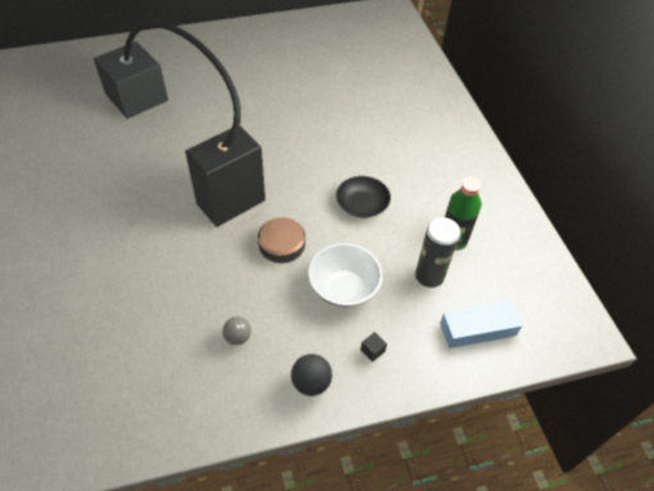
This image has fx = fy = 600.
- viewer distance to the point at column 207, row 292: 40 in.
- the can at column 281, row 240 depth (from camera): 41 in.
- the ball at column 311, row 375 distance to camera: 34 in.
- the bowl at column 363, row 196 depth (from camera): 46 in.
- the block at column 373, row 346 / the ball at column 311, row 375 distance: 5 in.
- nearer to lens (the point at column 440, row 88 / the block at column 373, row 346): The block at column 373, row 346.
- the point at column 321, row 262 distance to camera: 41 in.
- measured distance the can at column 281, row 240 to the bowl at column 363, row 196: 8 in.
